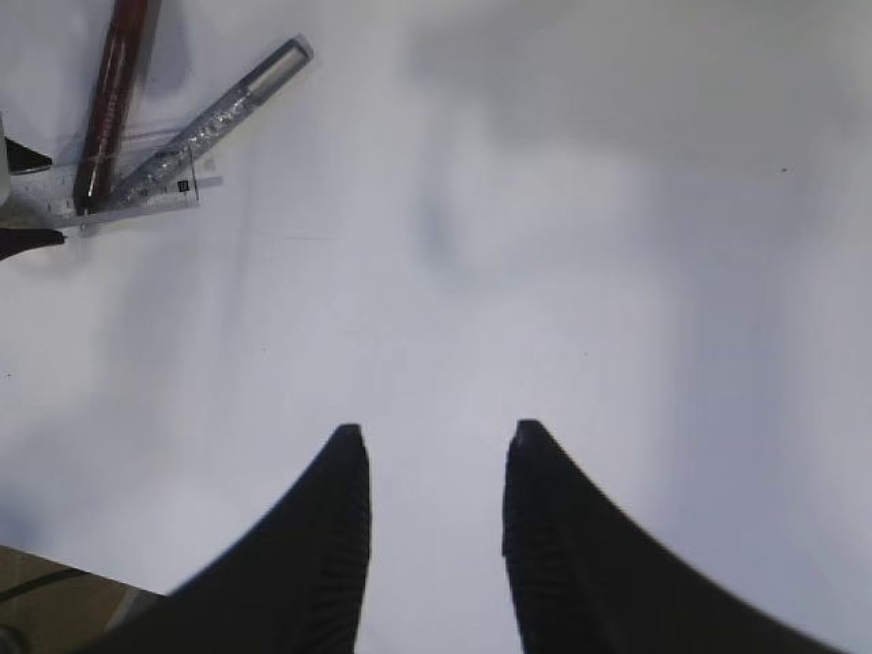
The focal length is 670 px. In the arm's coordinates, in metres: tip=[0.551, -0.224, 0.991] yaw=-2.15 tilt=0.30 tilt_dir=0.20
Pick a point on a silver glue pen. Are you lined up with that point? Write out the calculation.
Silver glue pen: at (289, 60)
Going straight down, the gripper lands at: (512, 267)
Error right in the image ≈ -0.103 m
Error up in the image ≈ 0.092 m
Image right, in the arm's axes = (cos(yaw), sin(yaw)) = (cos(-2.15), sin(-2.15)) = (-0.547, -0.837)
Image up, in the arm's axes = (-sin(yaw), cos(yaw)) = (0.837, -0.547)
Move = error right * image right + error up * image up = -0.103 * (-0.547, -0.837) + 0.092 * (0.837, -0.547) = (0.133, 0.036) m
Goal = tip + move = (0.551, -0.224) + (0.133, 0.036) = (0.684, -0.188) m
Distance to move = sqrt(0.133^2 + 0.036^2) = 0.138 m
Lined up (within 0.02 m)? 0.138 >= 0.02, so no
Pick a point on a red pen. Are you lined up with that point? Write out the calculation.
Red pen: at (113, 91)
Going straight down, the gripper lands at: (512, 267)
Error right in the image ≈ -0.193 m
Error up in the image ≈ 0.080 m
Image right, in the arm's axes = (cos(yaw), sin(yaw)) = (cos(-2.15), sin(-2.15)) = (-0.547, -0.837)
Image up, in the arm's axes = (-sin(yaw), cos(yaw)) = (0.837, -0.547)
Move = error right * image right + error up * image up = -0.193 * (-0.547, -0.837) + 0.080 * (0.837, -0.547) = (0.173, 0.118) m
Goal = tip + move = (0.551, -0.224) + (0.173, 0.118) = (0.724, -0.106) m
Distance to move = sqrt(0.173^2 + 0.118^2) = 0.209 m
Lined up (within 0.02 m)? 0.209 >= 0.02, so no
